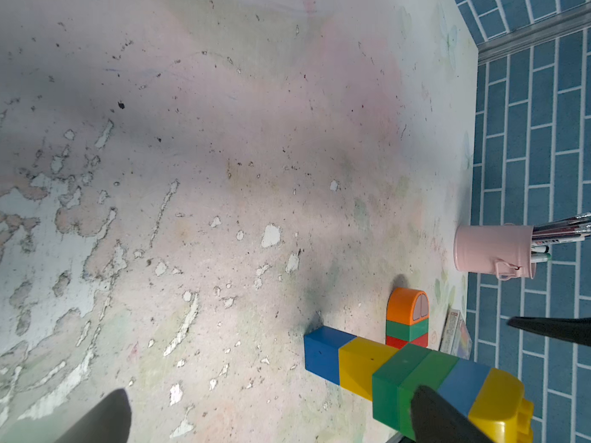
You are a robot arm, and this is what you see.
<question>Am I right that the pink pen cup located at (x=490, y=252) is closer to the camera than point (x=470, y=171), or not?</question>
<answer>yes</answer>
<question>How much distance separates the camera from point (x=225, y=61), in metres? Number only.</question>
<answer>0.21</answer>
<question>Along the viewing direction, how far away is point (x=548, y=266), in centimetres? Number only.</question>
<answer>67</answer>
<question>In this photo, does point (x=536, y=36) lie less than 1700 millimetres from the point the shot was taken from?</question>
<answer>yes</answer>
